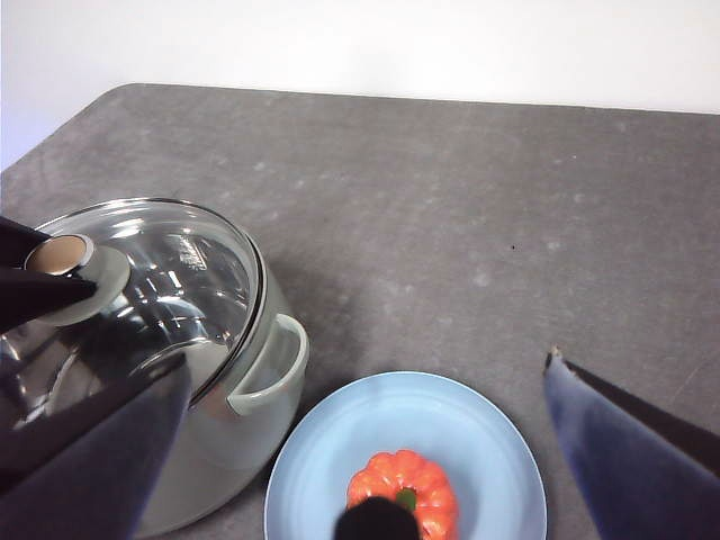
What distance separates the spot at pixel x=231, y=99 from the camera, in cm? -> Around 85 cm.
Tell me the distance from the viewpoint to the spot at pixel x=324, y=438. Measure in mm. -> That's 415 mm.
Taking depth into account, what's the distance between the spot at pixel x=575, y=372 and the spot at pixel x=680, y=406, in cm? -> It comes to 36 cm.
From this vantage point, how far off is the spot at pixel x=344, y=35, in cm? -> 74 cm or so.
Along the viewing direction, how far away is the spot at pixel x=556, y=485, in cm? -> The spot at pixel x=556, y=485 sits about 38 cm away.
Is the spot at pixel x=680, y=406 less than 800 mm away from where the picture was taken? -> yes
